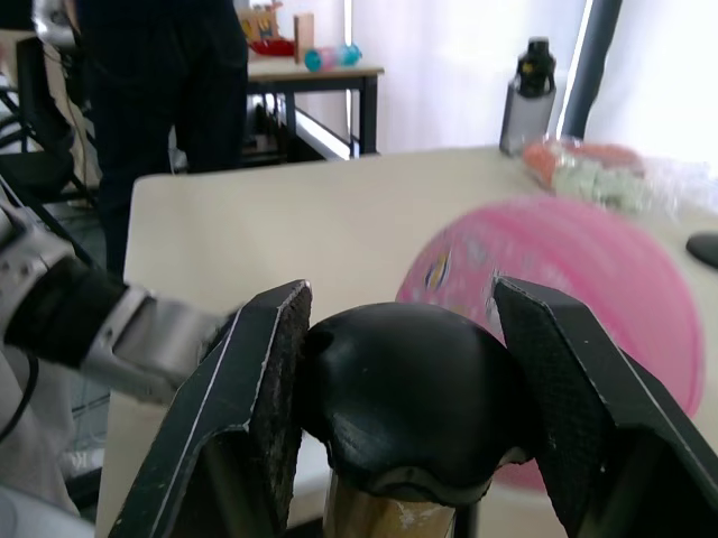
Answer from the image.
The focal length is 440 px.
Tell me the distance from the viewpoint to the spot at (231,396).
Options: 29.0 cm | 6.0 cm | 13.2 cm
6.0 cm

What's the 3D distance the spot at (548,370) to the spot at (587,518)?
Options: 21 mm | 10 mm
21 mm

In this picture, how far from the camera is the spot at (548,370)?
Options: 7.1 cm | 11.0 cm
7.1 cm

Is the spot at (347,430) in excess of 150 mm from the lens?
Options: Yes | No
No

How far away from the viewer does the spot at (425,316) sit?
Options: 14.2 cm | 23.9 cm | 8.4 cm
8.4 cm

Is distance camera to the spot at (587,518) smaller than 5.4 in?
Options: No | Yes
Yes

